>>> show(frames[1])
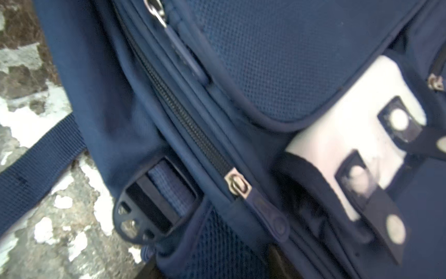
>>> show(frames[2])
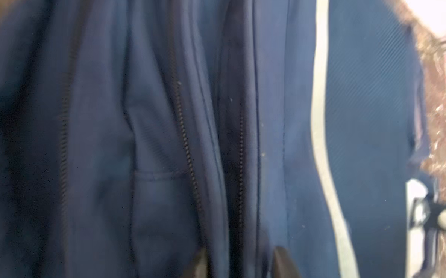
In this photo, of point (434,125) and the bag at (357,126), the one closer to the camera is the bag at (357,126).
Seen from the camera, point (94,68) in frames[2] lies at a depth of 9.7 centimeters.
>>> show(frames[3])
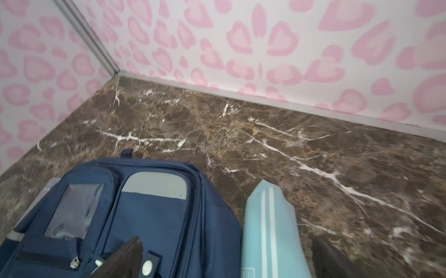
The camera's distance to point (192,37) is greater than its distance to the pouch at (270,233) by 20.1 centimeters.
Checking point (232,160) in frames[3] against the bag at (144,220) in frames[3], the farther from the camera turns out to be point (232,160) in frames[3].
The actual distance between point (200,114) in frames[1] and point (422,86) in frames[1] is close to 15.6 centimeters.
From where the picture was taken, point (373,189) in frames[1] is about 10.1 centimeters away.
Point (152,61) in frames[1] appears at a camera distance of 8.0 centimeters.
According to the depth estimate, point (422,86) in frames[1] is 12.5 centimeters from the camera.
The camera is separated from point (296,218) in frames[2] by 11.6 centimeters.
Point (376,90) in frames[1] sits 11.4 centimeters from the camera.
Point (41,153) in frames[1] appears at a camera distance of 9.8 centimeters.
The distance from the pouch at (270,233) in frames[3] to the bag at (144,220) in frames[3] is 17.6 centimeters.
